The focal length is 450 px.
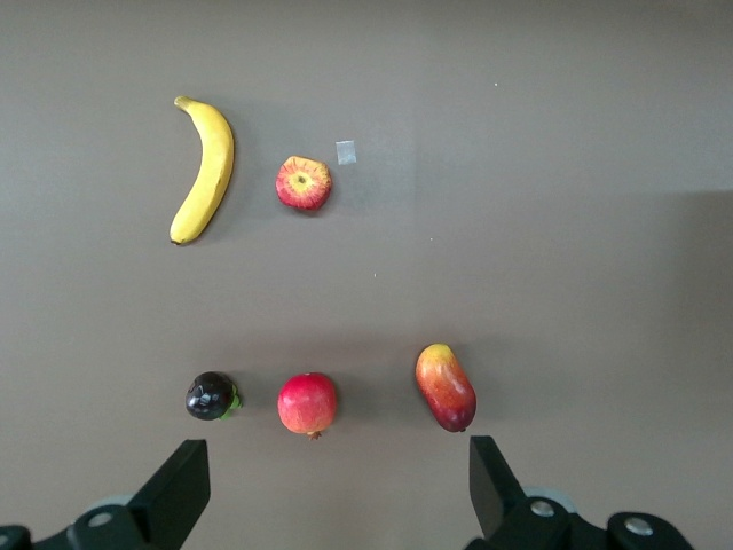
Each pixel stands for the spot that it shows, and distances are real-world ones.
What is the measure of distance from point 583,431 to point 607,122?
42.8cm

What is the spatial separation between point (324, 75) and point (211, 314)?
1.170 ft

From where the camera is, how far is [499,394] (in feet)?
2.05

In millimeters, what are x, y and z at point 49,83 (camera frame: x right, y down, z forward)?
(-423, -260, 582)

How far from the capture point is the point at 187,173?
0.59 m

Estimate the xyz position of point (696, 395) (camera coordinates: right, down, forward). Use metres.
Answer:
(0.463, 0.164, 0.623)

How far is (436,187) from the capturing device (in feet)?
1.95

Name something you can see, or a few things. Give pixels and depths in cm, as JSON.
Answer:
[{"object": "apple", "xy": [304, 185], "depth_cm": 54.1}, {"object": "banana", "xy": [207, 171], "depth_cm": 56.4}]

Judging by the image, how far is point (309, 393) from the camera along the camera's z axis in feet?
1.86

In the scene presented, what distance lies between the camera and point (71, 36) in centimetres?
57.5

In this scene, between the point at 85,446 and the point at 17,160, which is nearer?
the point at 17,160

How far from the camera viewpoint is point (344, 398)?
0.63 m

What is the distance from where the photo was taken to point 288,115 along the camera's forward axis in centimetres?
58.6

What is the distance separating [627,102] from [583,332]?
31.3cm

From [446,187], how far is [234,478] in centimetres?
51.1

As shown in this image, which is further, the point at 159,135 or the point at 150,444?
the point at 150,444

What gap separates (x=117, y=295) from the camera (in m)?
0.61
